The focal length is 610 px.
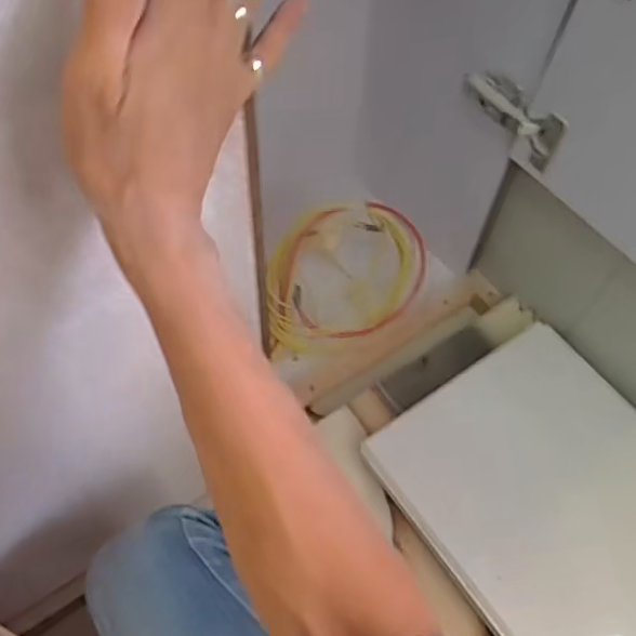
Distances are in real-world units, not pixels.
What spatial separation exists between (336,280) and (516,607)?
1.434 feet

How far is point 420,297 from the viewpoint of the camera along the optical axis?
2.558ft

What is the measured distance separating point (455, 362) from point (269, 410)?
0.468 metres

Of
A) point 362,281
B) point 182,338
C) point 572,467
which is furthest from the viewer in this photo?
point 362,281

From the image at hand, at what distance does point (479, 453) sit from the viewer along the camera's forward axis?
701 mm

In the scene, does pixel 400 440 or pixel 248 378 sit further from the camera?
pixel 400 440

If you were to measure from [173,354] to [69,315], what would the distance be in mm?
145

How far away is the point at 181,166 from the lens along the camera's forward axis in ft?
0.872

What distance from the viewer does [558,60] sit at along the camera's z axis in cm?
52.7

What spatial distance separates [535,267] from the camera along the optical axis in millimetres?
729

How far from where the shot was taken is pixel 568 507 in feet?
2.232

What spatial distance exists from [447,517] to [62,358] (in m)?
0.457

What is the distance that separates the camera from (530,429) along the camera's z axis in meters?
0.704

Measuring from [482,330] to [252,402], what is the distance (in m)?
0.521

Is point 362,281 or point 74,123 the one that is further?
point 362,281

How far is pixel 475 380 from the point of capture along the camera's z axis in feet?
2.315

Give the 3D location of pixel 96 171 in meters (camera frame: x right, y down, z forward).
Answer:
(-0.091, -0.060, 0.249)

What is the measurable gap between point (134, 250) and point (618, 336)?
56.1 cm

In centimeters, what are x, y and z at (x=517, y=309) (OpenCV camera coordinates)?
(25.5, -1.0, 77.3)

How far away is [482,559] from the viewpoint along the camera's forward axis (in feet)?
2.190

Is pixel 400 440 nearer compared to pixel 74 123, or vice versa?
pixel 74 123

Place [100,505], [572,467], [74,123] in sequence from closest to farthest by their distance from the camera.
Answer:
[74,123], [100,505], [572,467]

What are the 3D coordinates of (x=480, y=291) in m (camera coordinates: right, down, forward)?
(0.217, -0.035, 0.806)
